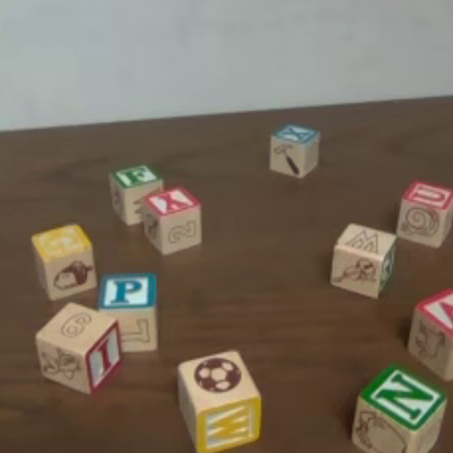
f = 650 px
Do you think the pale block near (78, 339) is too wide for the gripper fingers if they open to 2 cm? yes
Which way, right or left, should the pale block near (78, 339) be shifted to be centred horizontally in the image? right
